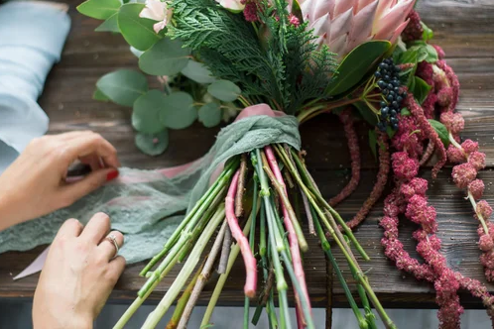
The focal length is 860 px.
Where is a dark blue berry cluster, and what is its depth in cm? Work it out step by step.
Position in the image: (389, 94)
Edges: (388, 58), (394, 130)
Size in the image = √((394 - 388)² + (130 - 58)²) = 72 px
Physical size ≈ 8.5 cm
Depth = focal length × physical size / size in the image = 860 × 8.5 / 72 = 101.5 cm
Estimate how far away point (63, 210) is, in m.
1.112
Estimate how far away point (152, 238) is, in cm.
107.5
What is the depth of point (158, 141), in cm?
114.8
